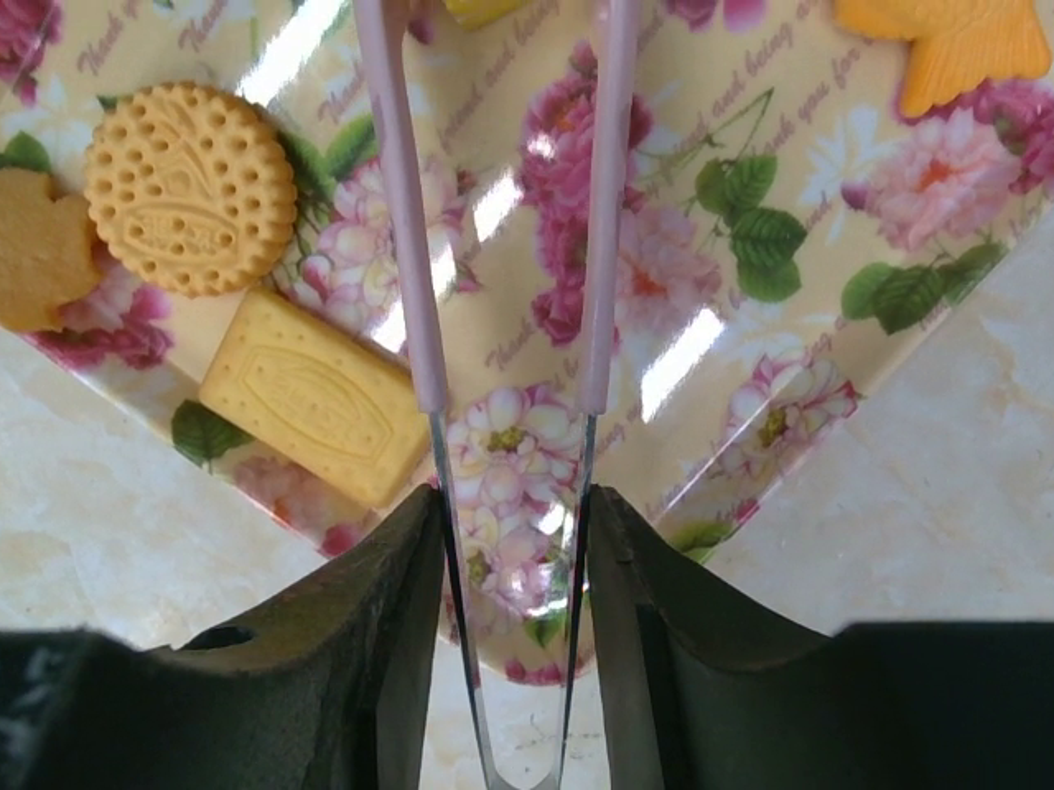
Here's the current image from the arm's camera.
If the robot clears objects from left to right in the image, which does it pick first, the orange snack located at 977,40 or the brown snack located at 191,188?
The brown snack.
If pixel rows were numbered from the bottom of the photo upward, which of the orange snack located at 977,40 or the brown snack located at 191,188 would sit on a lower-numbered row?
The brown snack.
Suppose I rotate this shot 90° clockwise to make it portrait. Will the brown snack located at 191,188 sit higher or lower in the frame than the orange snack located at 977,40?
Higher.
